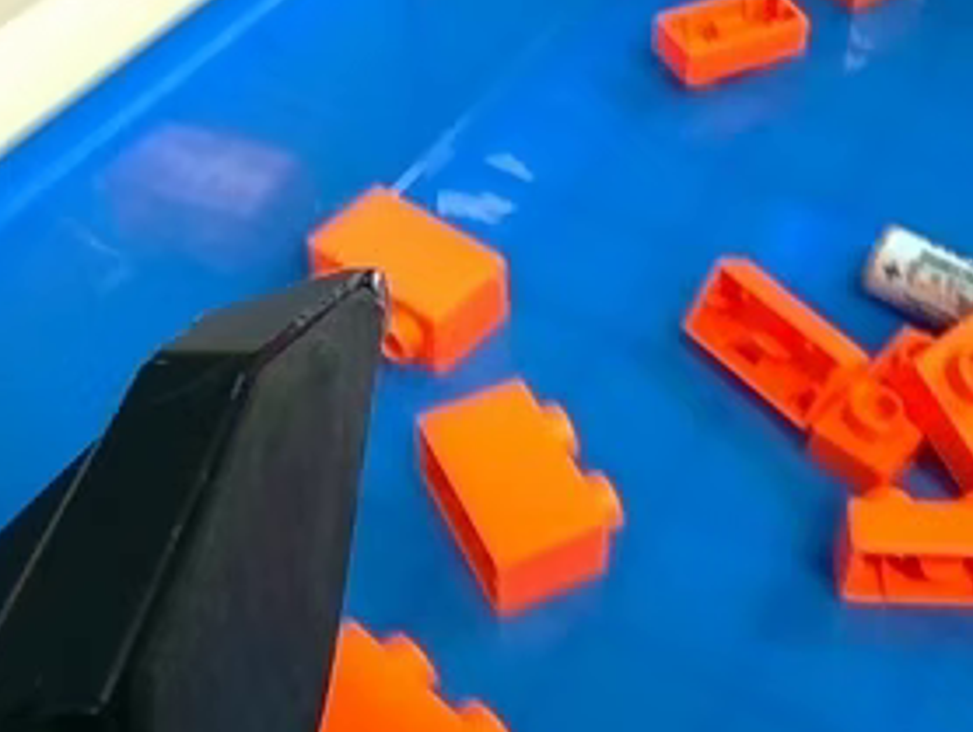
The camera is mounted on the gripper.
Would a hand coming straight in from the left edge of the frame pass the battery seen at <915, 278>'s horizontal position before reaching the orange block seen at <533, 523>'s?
no
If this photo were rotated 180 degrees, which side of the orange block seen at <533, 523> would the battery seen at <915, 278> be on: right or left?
left
